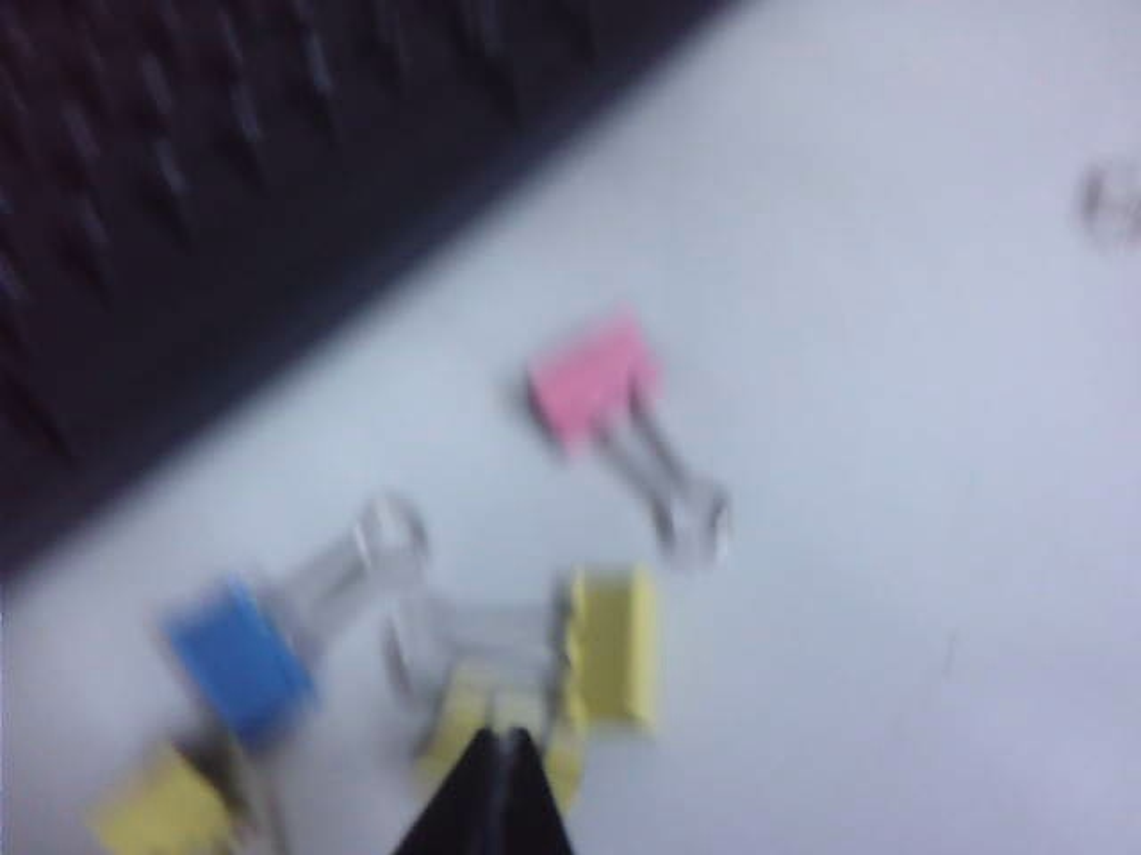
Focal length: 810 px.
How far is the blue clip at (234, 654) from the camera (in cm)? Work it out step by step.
Physical span ≈ 2.7 cm
Endpoints: (202, 605), (283, 726)
Span in pixels = √((283 − 202)² + (726 − 605)²) = 146 px
Depth = focal length × physical span / span in pixels = 810 × 2.7 / 146 = 15.0 cm
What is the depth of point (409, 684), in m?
0.151
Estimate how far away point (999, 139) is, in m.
0.194
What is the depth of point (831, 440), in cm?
16.6
